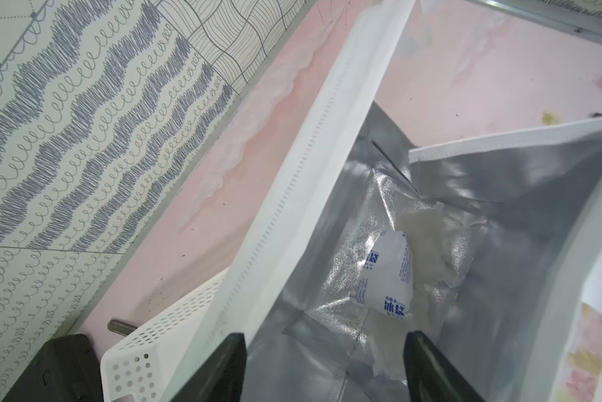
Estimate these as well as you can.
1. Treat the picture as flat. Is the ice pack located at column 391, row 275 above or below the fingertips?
Above.
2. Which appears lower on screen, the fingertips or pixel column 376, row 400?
Pixel column 376, row 400.
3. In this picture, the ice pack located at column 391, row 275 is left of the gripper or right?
Right.
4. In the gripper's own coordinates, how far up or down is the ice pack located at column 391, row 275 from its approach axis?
Down: 0.12 m.
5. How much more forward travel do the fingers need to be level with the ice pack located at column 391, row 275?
Roughly 0.17 m.
